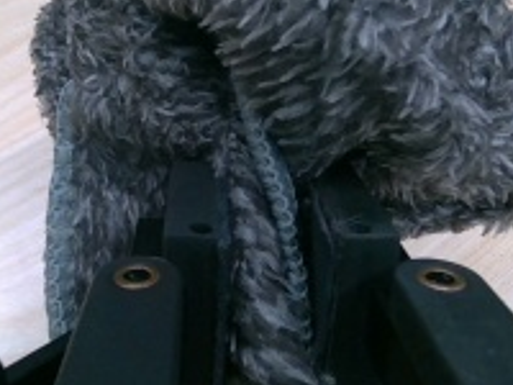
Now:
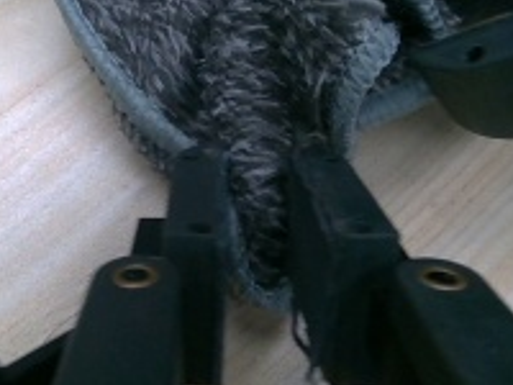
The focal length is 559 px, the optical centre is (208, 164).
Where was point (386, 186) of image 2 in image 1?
out of view
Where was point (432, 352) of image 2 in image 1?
on the gripper
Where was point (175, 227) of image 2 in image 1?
on the gripper
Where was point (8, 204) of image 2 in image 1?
out of view
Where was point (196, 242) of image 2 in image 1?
on the gripper
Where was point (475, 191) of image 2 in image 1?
out of view
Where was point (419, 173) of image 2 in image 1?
out of view
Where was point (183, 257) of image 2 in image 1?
on the gripper
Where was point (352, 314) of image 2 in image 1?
on the gripper
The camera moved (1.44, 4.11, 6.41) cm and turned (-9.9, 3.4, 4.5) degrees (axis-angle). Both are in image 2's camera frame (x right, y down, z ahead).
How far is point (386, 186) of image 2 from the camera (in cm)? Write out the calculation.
Same point in image 1: out of view, so can't triangulate
Estimated depth ~ 12.0 cm
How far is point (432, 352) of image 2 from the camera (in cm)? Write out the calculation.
Same point in image 1: it moves with the camera, so can't triangulate
Estimated depth ~ 5.7 cm
